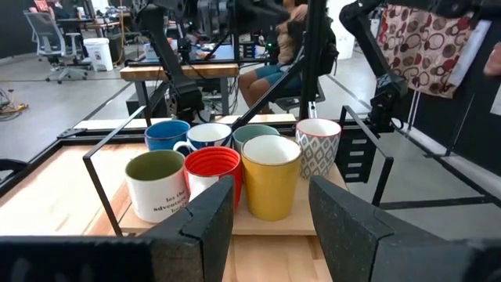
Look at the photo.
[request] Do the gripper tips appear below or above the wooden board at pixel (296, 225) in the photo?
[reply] The gripper tips appear above the wooden board at pixel (296, 225) in the photo.
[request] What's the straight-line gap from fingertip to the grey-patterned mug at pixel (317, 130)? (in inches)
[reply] That's about 15.7 in.
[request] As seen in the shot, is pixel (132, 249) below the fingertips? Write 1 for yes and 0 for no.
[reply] 1.
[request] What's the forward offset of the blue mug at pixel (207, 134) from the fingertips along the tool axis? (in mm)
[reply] Approx. 347 mm.
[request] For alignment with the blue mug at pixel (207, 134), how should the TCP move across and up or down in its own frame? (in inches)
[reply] Aligning the claw with the blue mug at pixel (207, 134) in the gripper's frame takes 3.6 in to the left and 3.5 in down.
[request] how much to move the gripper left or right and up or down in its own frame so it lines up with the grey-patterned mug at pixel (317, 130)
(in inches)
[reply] You'd move 4.5 in to the right and 3.5 in down.
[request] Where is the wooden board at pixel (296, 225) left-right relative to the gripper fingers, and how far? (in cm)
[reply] Around 6.1 cm to the right.
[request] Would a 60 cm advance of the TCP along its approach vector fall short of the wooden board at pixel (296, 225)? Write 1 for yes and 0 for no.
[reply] 0
